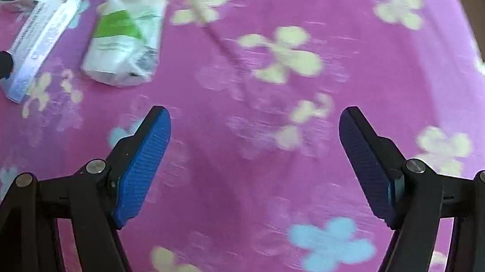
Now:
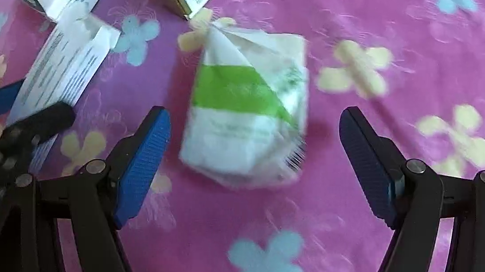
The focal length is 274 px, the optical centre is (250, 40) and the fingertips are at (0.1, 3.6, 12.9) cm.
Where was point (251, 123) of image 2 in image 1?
[118, 40]
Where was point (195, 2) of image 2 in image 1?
out of view
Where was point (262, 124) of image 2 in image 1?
[124, 40]
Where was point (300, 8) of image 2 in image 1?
out of view
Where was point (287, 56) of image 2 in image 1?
[148, 3]
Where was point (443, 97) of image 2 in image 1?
[268, 21]
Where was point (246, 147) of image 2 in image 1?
[114, 54]
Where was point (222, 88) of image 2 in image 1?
[108, 24]
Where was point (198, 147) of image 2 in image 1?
[90, 60]
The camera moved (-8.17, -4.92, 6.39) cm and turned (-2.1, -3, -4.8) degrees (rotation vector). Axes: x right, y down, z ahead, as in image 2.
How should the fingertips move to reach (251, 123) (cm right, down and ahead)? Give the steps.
Match in image 1: (118, 40)
Lens distortion: too large to triangulate
Estimated depth: about 11.5 cm
Right of the camera = (x - centre x) * depth / focal length = (251 - 250) * 11.5 / 274 = 0.0 cm
Down from the camera = (y - centre y) * depth / focal length = (123 - 40) * 11.5 / 274 = 3.5 cm
From the fingertips = (right, down, depth) - fingertips = (0.0, 3.5, 11.5) - (0.1, 3.6, 12.9) = (-0.1, -0.1, -1.4) cm
Between the fingers? yes
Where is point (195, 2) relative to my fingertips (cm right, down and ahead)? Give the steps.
Match in image 1: out of view, so can't triangulate
Estimated depth: about 16.7 cm
Right of the camera: about -3.5 cm
Down from the camera: about -2.4 cm
From the fingertips = (right, down, depth) - fingertips = (-3.5, -2.4, 16.7) - (0.1, 3.6, 12.9) = (-3.6, -6.0, 3.8) cm
Between the fingers? no
